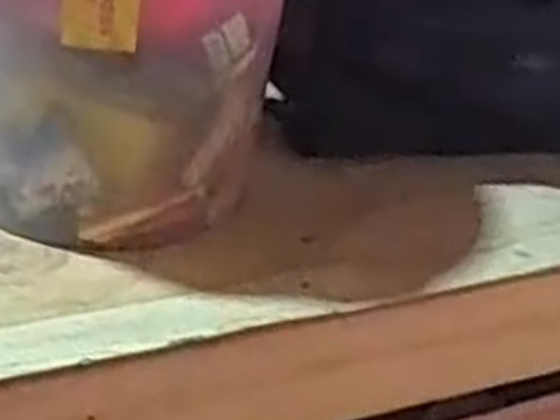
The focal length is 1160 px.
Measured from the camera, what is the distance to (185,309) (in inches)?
28.05

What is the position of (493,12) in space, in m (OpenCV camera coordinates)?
(0.150, -0.141, 0.842)

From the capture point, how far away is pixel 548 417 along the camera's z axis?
0.858m

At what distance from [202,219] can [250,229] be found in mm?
33

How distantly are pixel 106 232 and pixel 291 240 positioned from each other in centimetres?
12.6

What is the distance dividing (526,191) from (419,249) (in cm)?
12.2

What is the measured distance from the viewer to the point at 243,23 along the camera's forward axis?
0.705m

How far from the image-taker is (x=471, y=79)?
875mm

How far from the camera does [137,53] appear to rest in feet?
2.262

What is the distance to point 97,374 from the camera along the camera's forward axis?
66.8 cm

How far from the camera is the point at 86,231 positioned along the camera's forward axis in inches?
28.89

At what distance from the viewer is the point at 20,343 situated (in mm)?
662

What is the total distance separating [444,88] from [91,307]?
330 millimetres

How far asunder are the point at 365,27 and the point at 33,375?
364mm

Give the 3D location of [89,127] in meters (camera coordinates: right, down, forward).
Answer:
(-0.119, -0.052, 0.719)

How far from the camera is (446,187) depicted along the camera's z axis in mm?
892

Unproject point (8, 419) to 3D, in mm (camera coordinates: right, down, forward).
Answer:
(-152, 117, 649)
